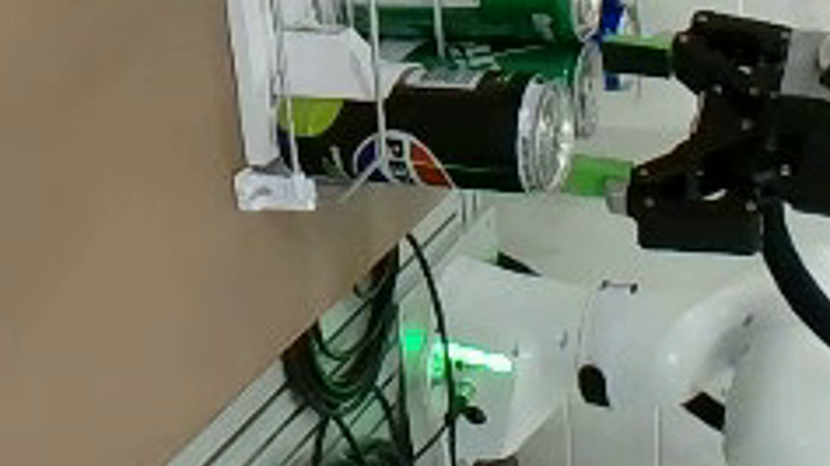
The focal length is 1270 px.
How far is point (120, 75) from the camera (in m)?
0.511
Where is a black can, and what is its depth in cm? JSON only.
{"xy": [485, 131], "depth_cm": 56.1}
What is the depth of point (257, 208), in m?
0.604
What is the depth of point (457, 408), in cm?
112.7
